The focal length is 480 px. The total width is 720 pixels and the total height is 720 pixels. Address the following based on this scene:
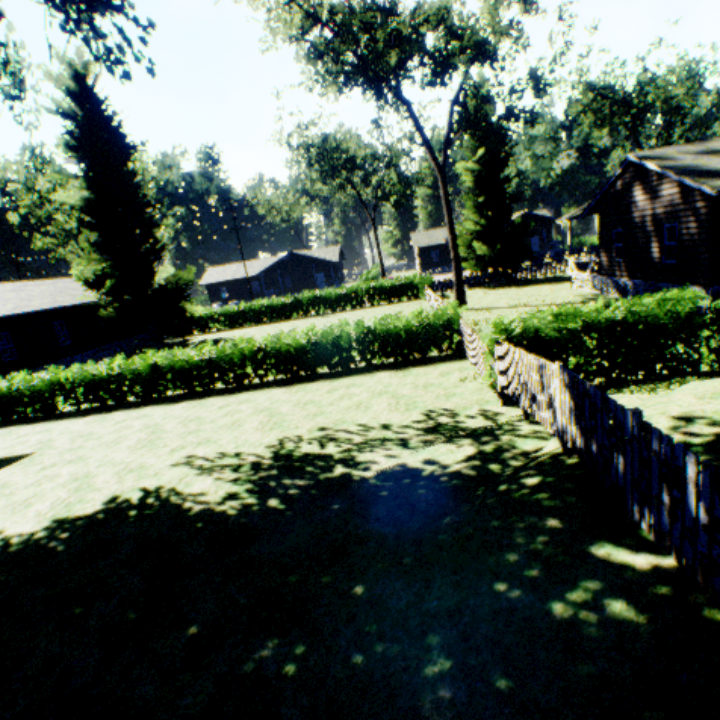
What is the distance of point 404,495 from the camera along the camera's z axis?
7.82m

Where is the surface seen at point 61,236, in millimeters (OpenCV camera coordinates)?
(-34869, -14150, 58820)

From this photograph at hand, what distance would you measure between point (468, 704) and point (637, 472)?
2952mm

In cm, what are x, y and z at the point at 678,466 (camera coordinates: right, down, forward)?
(280, 94, 414)

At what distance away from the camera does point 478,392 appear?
14144mm

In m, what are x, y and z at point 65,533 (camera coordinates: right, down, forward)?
(-5.96, 3.52, 9.60)

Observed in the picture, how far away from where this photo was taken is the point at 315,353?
19587 millimetres

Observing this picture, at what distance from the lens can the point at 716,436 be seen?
262 inches

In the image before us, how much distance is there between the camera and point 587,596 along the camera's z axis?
13.8 ft

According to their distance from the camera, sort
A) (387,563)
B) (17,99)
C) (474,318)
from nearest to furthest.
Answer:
(387,563)
(17,99)
(474,318)

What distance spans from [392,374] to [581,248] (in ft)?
164

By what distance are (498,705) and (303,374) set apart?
1785 centimetres

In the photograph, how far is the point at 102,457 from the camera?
46.3ft

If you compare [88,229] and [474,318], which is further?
[88,229]

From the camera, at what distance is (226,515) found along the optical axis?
9194 millimetres

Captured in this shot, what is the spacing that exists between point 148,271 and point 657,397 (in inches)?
1378

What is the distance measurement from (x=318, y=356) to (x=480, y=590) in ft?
50.5

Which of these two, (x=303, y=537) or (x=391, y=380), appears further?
(x=391, y=380)

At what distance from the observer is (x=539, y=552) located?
5.03 m

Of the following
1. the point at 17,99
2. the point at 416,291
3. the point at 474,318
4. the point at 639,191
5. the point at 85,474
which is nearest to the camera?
the point at 85,474

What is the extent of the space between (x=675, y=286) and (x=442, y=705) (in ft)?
72.2

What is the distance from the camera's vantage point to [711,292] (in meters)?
18.7
